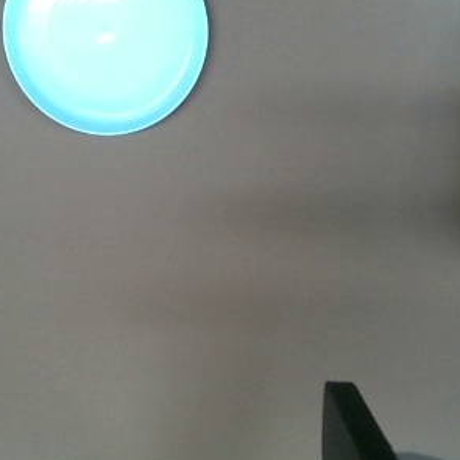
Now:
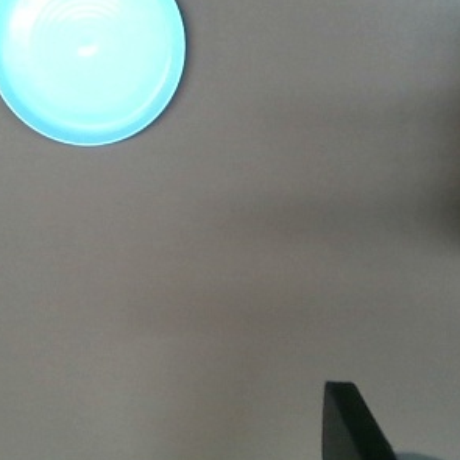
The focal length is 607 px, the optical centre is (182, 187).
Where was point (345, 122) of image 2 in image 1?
[367, 119]
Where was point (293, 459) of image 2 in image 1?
[300, 458]
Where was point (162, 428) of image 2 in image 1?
[169, 423]
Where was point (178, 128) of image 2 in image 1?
[197, 120]
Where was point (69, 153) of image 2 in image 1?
[84, 142]
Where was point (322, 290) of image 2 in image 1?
[336, 289]
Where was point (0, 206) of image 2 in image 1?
[12, 194]
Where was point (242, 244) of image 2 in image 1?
[257, 239]
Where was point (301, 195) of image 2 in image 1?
[319, 192]
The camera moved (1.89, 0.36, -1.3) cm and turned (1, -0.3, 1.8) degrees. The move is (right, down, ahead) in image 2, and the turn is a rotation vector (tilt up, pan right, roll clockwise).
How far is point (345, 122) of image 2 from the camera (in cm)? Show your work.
Same point in image 1: (367, 119)
Lens distortion: small
With the camera's turn undone = (367, 119) rotated by (-1, 0.3, -1.8) degrees = (368, 124)
Parallax in x = 368 - 345 = 23 px
Pixels from centre = 368 - 182 = 186 px
Depth = (focal length * move right - pixels from centre * move ahead) / parallax = (607 * 1.89 - 186 * (-1.3)) / 23 = (1147.23 - (-241.8)) / 23 = 1389.03 / 23 = 60.4 cm
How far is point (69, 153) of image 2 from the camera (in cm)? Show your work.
Same point in image 1: (84, 142)
Lens distortion: small
With the camera's turn undone = (84, 142) rotated by (-1, 0.3, -1.8) degrees = (86, 156)
Parallax in x = 86 - 69 = 17 px
Pixels from centre = 86 - 182 = -96 px
Depth = (focal length * move right - pixels from centre * move ahead) / parallax = (607 * 1.89 - (-96) * (-1.3)) / 17 = (1147.23 - 124.8) / 17 = 1022.43 / 17 = 60.1 cm
